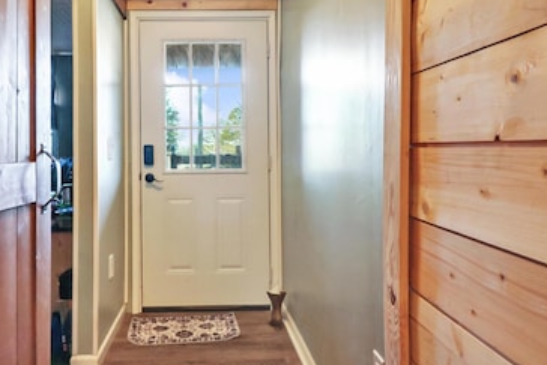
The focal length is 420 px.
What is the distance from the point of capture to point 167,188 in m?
2.88

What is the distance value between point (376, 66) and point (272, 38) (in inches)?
69.1

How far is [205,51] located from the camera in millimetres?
2872

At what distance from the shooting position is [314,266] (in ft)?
6.97

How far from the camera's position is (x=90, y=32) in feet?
6.68

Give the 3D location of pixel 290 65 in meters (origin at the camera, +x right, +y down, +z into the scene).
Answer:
(0.09, -0.74, 2.62)

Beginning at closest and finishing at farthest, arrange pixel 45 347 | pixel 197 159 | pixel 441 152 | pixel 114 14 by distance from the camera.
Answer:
pixel 441 152 < pixel 45 347 < pixel 114 14 < pixel 197 159

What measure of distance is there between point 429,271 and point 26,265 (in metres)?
1.03

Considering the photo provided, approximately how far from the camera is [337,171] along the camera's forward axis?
5.66 ft

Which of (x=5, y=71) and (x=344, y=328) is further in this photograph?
(x=344, y=328)

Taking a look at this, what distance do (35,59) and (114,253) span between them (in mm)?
1631

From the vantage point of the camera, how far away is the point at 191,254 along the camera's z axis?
2948mm

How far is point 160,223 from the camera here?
288 cm

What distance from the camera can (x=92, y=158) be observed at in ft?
6.82

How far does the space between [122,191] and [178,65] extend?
96cm

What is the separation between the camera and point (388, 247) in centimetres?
111

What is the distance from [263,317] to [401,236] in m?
2.05

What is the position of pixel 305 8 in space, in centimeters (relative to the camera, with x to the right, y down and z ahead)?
(16, -91, 217)

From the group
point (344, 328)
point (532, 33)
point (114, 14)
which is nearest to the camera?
point (532, 33)

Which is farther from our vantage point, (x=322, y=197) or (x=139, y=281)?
(x=139, y=281)

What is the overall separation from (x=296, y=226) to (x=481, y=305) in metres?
1.77

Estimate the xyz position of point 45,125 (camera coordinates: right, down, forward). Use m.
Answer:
(-0.71, -0.18, 1.22)

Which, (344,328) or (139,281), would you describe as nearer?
(344,328)
